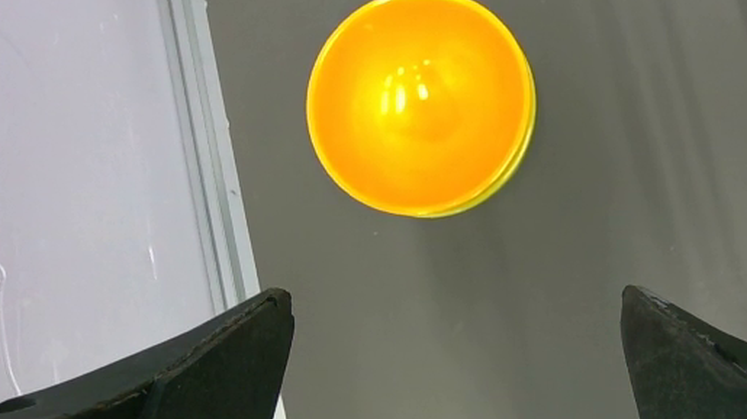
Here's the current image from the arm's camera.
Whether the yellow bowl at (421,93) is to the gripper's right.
no
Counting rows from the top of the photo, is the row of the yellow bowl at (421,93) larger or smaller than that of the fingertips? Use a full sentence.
The row number is smaller for the yellow bowl at (421,93).
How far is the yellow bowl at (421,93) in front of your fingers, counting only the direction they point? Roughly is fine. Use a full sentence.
The gripper's remaining advance to be level with the yellow bowl at (421,93) is 17 centimeters.
